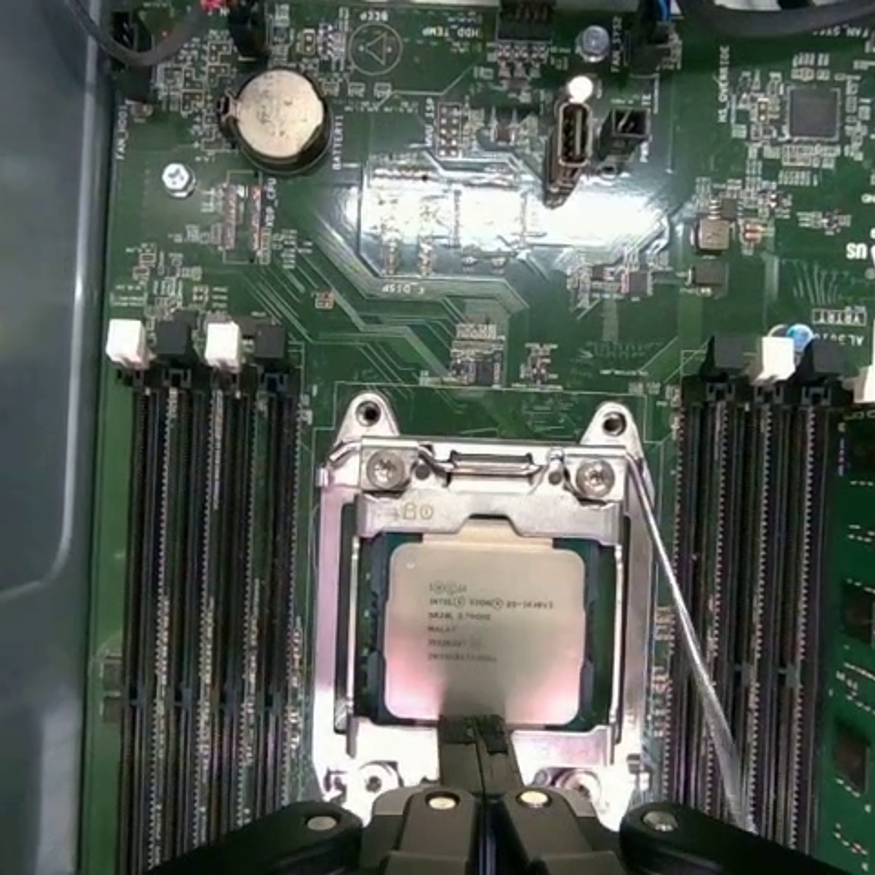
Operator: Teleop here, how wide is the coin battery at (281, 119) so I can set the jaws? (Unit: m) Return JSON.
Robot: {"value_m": 0.023}
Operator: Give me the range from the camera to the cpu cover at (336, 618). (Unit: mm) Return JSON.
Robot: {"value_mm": 163}
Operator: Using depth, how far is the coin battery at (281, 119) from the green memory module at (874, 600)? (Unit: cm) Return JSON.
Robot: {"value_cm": 16.1}
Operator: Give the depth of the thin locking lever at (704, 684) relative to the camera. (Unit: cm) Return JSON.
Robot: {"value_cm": 16.2}
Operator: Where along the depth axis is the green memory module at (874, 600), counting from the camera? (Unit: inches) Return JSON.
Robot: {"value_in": 5.6}
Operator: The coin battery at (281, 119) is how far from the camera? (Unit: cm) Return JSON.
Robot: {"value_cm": 16.0}
